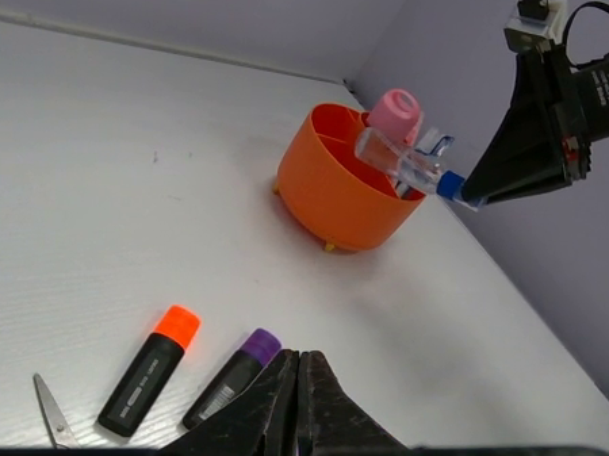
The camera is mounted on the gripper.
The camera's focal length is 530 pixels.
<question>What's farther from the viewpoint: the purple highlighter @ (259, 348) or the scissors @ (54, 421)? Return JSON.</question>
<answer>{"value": "purple highlighter"}</answer>
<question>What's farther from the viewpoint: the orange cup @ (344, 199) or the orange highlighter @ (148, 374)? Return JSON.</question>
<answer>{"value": "orange cup"}</answer>
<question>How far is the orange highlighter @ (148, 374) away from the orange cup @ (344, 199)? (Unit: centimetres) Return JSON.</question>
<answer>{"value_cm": 26.6}</answer>
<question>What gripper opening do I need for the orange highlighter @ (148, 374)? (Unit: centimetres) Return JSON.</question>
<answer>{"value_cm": 2.5}</answer>
